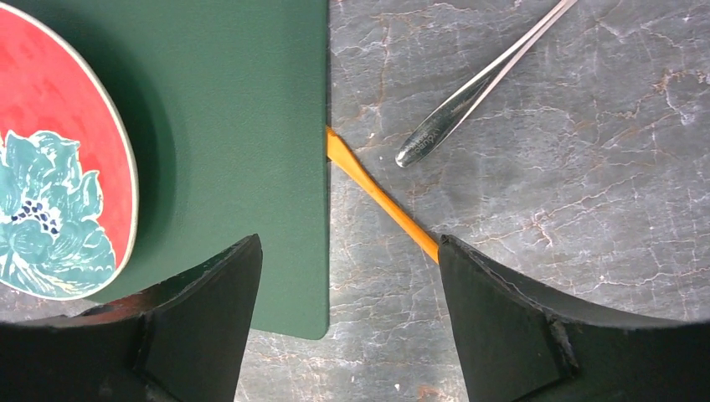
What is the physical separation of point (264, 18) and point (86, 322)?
0.199 m

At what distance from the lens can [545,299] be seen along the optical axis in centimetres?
8.1

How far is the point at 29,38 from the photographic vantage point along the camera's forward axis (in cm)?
22.9

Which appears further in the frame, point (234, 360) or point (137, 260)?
point (137, 260)

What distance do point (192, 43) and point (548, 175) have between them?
0.228 m

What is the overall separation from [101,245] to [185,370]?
244mm

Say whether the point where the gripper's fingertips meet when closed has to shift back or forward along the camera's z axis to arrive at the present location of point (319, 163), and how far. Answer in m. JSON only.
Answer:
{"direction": "forward", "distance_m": 0.078}

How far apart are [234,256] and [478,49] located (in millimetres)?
162

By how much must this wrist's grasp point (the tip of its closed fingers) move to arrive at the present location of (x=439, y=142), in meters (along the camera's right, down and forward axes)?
(0.051, -0.051, 0.058)

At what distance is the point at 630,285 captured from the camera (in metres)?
0.203

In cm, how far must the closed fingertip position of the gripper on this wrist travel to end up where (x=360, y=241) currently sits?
8.9

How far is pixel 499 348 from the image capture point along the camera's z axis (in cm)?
8.8

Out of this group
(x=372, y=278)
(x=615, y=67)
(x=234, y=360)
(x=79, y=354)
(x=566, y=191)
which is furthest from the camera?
(x=372, y=278)

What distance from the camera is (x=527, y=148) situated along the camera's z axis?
197mm

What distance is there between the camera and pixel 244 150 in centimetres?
23.9

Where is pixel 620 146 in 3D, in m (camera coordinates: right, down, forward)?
(0.139, -0.029, 0.186)

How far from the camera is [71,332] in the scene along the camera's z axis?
0.162ft

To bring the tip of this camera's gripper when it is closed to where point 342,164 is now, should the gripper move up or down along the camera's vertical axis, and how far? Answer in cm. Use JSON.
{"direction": "up", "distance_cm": 4.0}

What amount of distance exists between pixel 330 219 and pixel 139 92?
0.159 m

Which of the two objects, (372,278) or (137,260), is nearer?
(372,278)

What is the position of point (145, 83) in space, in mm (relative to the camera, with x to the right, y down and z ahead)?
(-141, -81, 244)

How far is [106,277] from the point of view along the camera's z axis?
0.266 m

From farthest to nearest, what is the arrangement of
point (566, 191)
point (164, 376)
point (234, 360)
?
1. point (566, 191)
2. point (234, 360)
3. point (164, 376)

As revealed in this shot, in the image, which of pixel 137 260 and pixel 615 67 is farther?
pixel 137 260

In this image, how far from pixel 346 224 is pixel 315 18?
124 mm

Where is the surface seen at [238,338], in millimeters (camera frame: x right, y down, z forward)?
(-38, 45, 118)

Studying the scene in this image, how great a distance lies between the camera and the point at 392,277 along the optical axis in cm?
23.9
